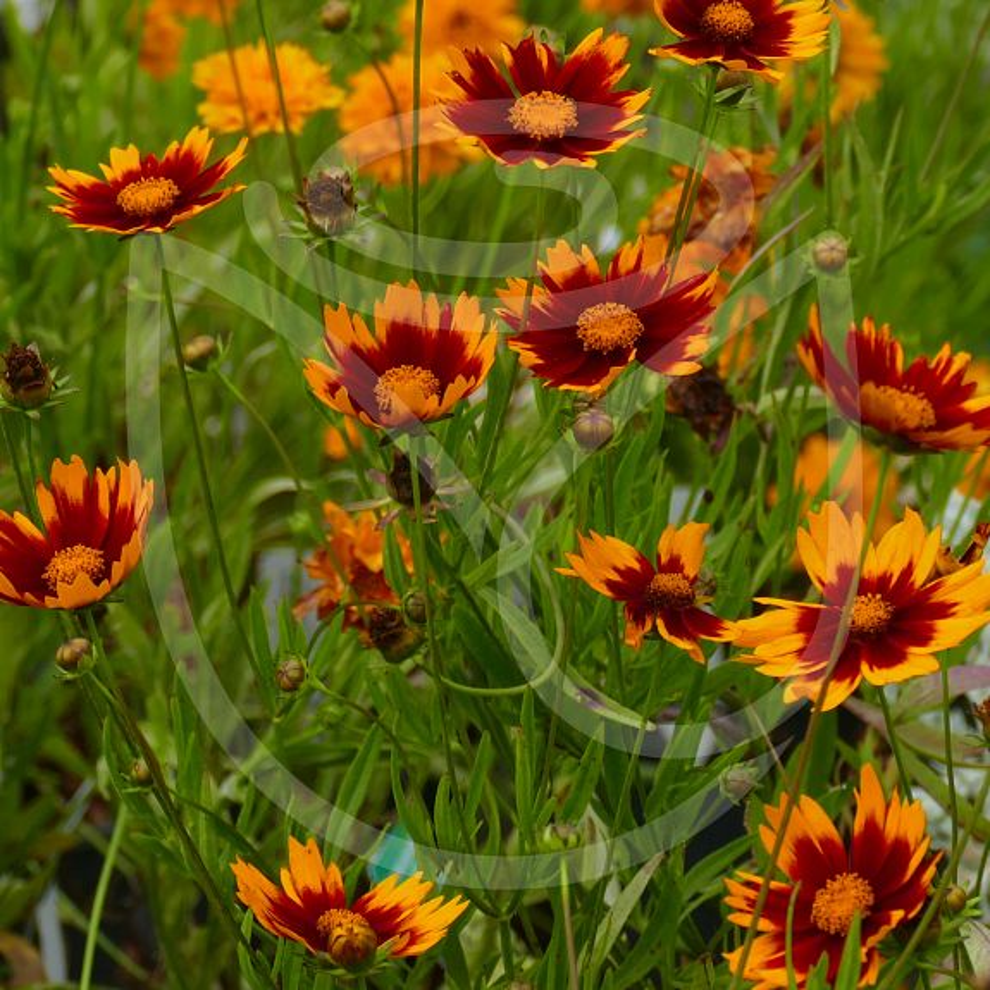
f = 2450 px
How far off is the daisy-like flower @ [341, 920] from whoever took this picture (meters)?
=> 0.470
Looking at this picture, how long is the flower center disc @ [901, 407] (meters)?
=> 0.015
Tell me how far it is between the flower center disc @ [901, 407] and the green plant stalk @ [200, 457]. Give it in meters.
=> 0.157
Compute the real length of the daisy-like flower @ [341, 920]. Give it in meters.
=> 0.041
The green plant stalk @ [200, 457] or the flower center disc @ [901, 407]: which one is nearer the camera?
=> flower center disc
